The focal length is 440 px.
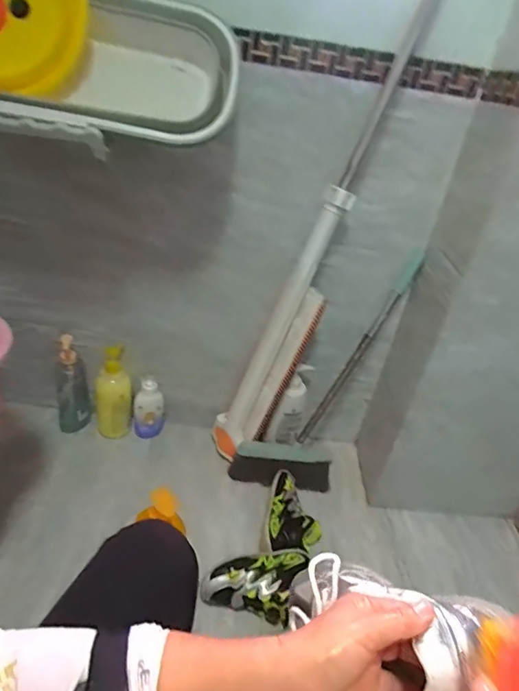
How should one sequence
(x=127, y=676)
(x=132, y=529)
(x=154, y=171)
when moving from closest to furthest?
(x=127, y=676) → (x=132, y=529) → (x=154, y=171)

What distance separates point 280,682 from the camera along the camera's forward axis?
29.6cm

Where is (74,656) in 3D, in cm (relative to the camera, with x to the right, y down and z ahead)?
(-12.2, 20.6, 29.2)

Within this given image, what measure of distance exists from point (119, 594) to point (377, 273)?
77.1cm

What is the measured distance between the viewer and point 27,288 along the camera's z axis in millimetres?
1003

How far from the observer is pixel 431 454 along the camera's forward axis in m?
1.00

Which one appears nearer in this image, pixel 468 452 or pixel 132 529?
pixel 132 529

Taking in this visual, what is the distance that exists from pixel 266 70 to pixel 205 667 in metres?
0.81

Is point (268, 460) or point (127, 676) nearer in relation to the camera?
point (127, 676)

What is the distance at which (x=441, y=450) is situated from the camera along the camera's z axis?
38.95 inches

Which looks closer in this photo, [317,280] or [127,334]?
[317,280]

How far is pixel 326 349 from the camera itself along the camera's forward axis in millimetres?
1064

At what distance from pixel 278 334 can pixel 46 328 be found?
573 mm

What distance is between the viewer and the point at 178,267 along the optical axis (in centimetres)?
101.0

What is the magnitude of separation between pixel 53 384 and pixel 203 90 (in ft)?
2.79

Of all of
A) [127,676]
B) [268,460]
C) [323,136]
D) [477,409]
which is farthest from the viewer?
[268,460]

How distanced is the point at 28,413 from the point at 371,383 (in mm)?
901

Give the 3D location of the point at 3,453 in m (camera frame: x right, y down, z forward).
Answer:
(-0.634, 0.268, 1.095)

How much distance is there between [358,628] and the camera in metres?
0.31

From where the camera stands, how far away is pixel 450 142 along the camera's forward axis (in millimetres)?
835

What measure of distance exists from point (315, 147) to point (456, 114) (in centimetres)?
25.9

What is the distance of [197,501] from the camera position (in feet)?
3.47

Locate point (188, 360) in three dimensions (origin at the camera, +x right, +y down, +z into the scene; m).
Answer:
(-0.187, 0.039, 1.164)
